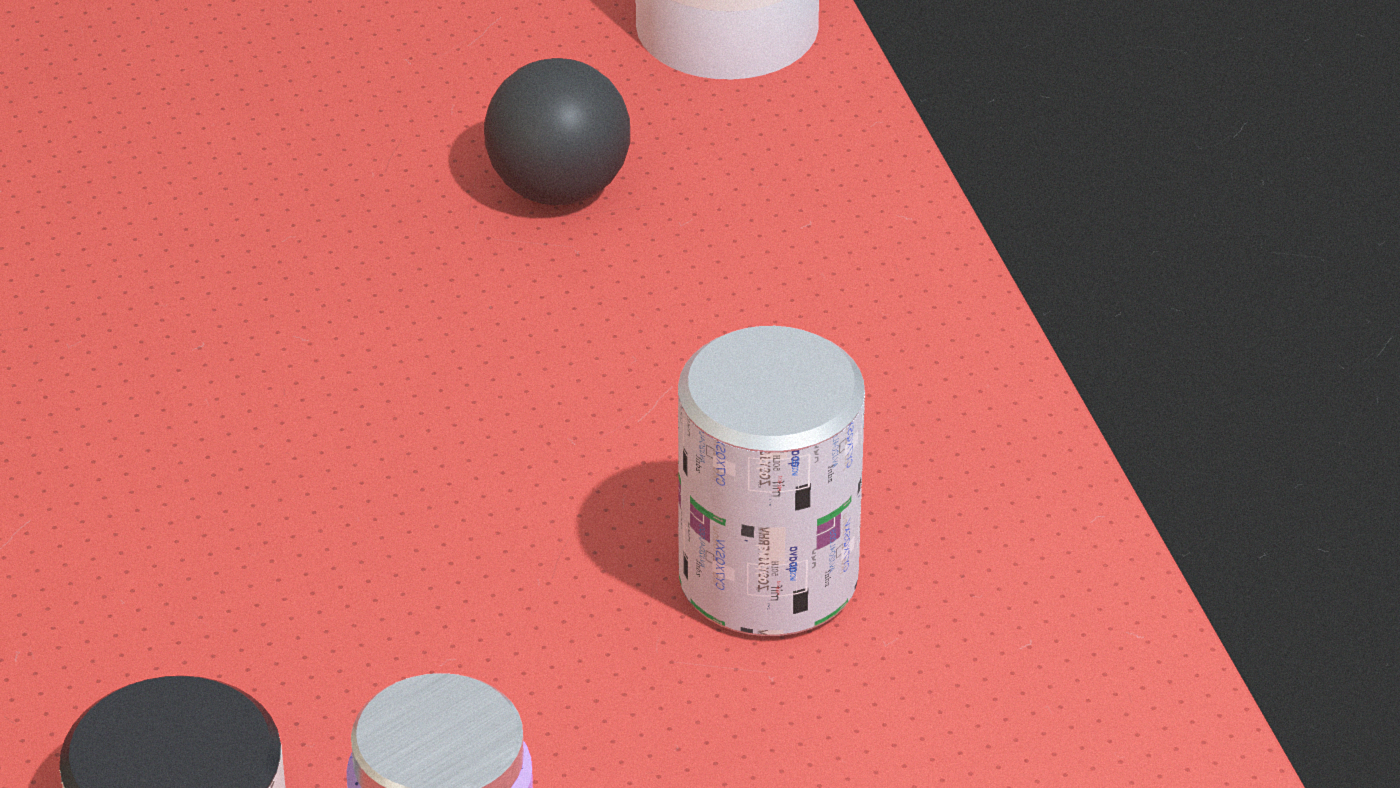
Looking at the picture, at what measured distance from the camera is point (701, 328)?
184.0cm

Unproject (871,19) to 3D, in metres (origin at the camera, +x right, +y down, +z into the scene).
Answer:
(0.148, -0.323, 3.591)

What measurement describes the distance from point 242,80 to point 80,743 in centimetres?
46.7

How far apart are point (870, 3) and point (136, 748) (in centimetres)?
209.4

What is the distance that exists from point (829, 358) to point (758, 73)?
1.139 ft

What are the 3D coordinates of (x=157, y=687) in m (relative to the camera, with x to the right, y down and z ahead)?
(-0.212, 0.115, 1.626)

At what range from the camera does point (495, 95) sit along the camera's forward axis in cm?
188.0

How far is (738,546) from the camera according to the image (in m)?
1.661

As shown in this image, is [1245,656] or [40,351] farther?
[1245,656]

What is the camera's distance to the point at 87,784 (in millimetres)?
1588

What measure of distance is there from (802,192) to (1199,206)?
5.032 ft

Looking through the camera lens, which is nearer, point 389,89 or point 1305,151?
point 389,89

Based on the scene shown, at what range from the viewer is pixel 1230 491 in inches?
123.87

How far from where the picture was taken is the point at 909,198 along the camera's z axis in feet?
6.260

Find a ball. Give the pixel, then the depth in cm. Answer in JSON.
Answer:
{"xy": [557, 131], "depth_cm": 185.8}

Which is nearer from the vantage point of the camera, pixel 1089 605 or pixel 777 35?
pixel 1089 605

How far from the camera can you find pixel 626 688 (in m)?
1.675

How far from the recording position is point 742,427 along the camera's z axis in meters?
1.627
